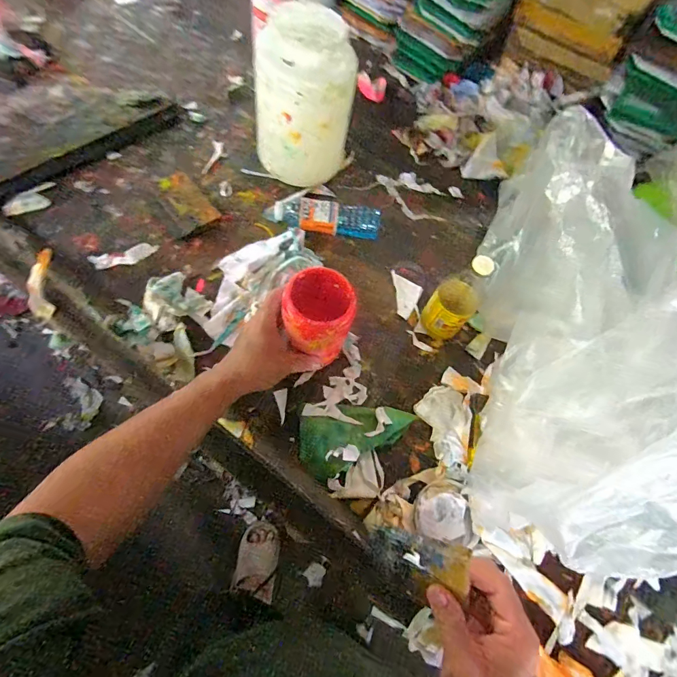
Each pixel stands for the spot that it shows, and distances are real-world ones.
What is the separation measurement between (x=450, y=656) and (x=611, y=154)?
58.2 centimetres

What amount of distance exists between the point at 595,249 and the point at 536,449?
0.24 meters

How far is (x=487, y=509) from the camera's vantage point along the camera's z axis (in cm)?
51.2

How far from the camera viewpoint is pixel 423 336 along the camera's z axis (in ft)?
2.12

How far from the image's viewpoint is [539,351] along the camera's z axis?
46.3cm

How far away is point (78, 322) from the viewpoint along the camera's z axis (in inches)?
24.75

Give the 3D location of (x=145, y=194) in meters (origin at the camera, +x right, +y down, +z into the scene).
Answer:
(-0.349, -0.261, 0.698)

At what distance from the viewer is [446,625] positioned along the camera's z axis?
1.068 ft

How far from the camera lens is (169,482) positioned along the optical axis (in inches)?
17.62

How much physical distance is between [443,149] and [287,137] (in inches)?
15.39

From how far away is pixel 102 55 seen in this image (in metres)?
0.90

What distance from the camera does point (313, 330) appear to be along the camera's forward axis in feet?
1.56

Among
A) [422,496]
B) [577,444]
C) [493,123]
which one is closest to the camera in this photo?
[577,444]

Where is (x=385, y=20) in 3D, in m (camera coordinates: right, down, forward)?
(0.127, -0.856, 1.039)

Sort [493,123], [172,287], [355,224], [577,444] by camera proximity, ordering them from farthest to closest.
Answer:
[493,123] → [355,224] → [172,287] → [577,444]

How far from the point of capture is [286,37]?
59.0 cm

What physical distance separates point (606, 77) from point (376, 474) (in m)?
0.96

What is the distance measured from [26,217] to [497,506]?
85.8 cm

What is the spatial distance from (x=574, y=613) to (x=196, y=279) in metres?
0.73

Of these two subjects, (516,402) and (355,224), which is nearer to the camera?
(516,402)

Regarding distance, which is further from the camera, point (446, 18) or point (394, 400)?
point (446, 18)

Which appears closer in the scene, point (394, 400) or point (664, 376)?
point (664, 376)

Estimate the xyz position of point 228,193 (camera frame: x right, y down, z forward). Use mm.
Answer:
(-206, -273, 726)
